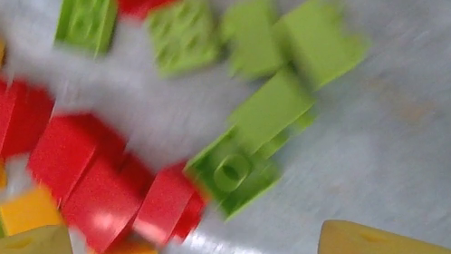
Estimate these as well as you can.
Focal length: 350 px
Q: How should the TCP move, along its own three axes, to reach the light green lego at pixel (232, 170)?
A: 1.8 centimetres to the right / 2.5 centimetres down / 6.5 centimetres forward
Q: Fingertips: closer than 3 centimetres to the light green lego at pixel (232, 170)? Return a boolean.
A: false
